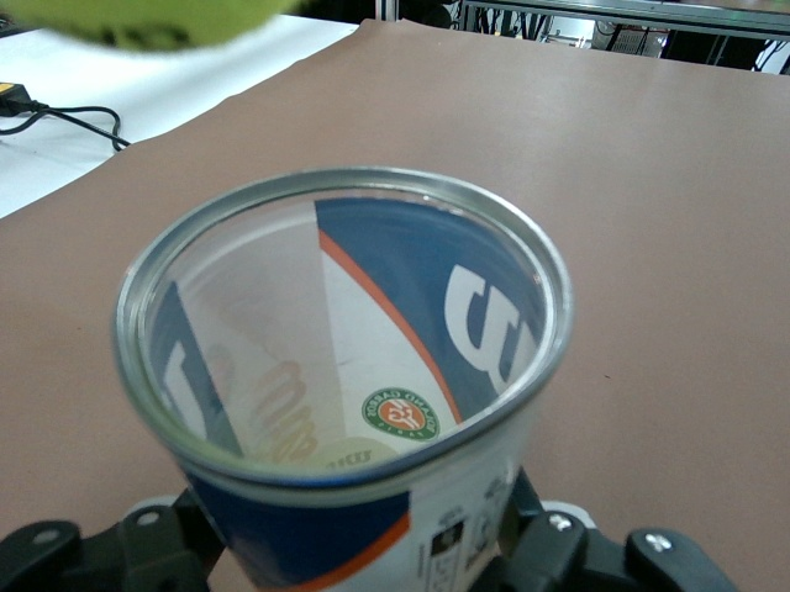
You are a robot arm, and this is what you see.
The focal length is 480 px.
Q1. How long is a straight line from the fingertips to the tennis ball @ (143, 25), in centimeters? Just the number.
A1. 17.1

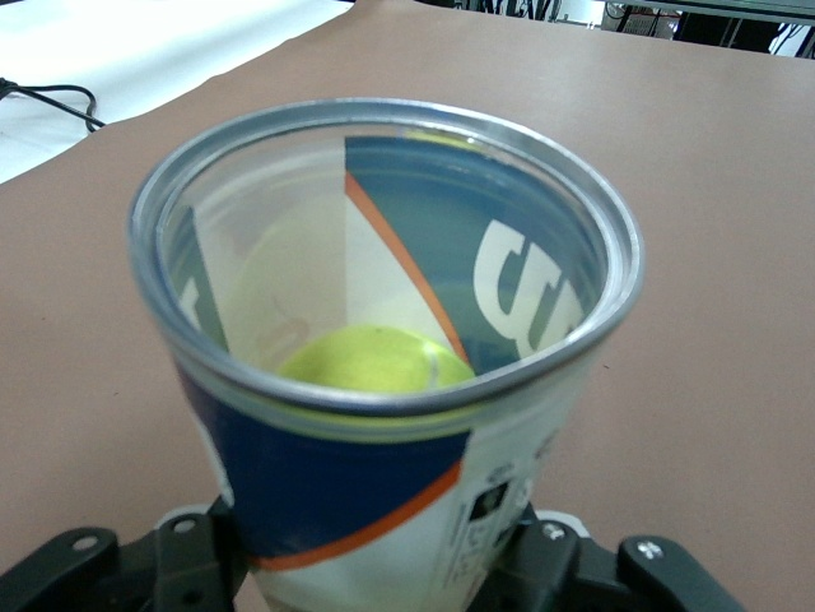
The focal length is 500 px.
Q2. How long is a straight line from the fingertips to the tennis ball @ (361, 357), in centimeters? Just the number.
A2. 4.7

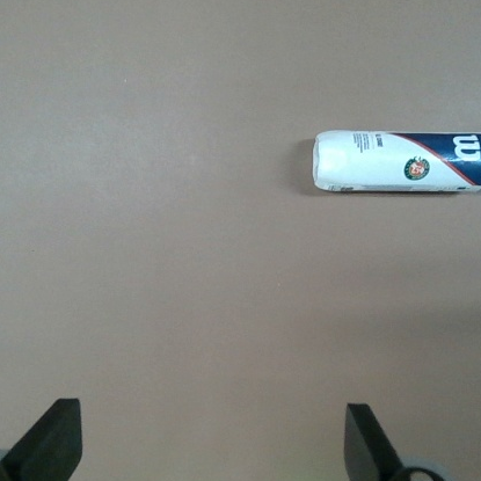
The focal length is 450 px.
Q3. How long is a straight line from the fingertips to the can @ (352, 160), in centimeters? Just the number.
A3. 44.0

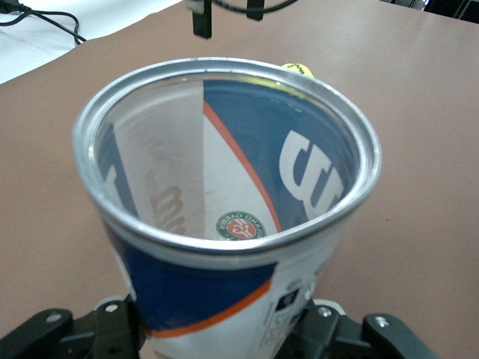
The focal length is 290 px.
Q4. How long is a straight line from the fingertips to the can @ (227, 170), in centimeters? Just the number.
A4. 6.9

